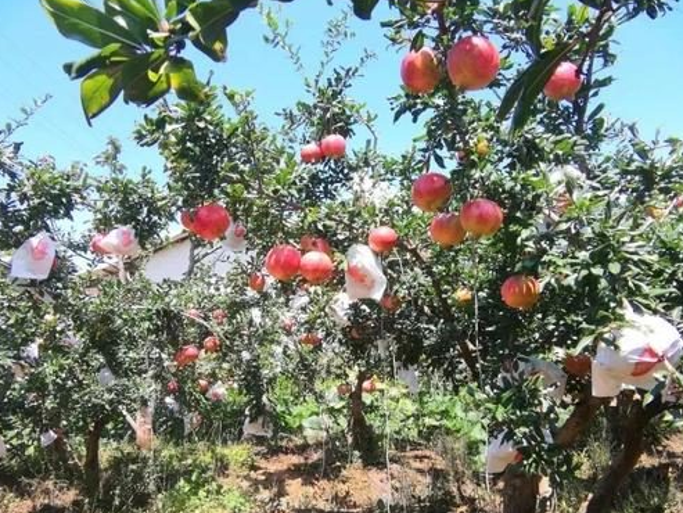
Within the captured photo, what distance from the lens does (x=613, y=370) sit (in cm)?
185

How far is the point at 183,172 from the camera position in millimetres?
2881

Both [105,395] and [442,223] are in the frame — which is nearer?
[442,223]

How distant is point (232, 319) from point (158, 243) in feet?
3.02

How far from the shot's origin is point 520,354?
2.57 m

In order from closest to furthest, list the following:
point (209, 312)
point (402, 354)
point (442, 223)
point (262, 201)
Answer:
point (442, 223) → point (262, 201) → point (402, 354) → point (209, 312)

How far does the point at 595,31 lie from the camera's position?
1089 mm

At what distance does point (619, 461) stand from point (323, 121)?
2.57m

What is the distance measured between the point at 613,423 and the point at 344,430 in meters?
2.78

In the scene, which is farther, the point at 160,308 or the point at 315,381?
the point at 315,381

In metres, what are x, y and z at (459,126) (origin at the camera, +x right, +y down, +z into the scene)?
(0.48, -0.53, 2.45)

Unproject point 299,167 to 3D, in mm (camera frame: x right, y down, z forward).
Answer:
(-228, -489, 3221)

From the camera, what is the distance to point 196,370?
19.4 ft

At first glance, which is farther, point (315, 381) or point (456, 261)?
point (315, 381)

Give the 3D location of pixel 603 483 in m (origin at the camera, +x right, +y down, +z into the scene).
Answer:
(1.52, 1.31, 3.46)

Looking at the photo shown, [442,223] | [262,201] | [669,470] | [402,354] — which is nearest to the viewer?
[442,223]

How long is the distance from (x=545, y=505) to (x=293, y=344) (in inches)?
119

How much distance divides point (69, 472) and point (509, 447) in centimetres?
435

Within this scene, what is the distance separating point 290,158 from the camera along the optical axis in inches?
113

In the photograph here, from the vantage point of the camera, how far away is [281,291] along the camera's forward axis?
3894 millimetres

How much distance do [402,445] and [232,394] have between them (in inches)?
86.9

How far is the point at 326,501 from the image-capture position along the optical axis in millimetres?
4474

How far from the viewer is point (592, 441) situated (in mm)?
4577
